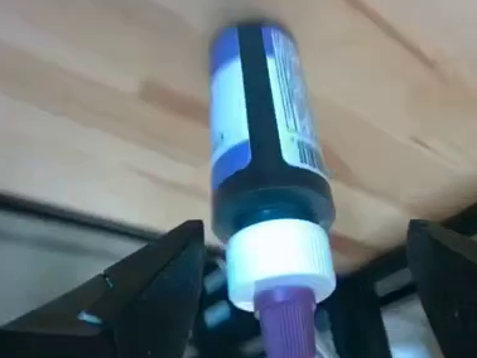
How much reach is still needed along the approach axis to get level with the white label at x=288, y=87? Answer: Approximately 3.6 cm.
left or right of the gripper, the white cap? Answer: Left.
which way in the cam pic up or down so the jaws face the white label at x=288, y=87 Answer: Up.
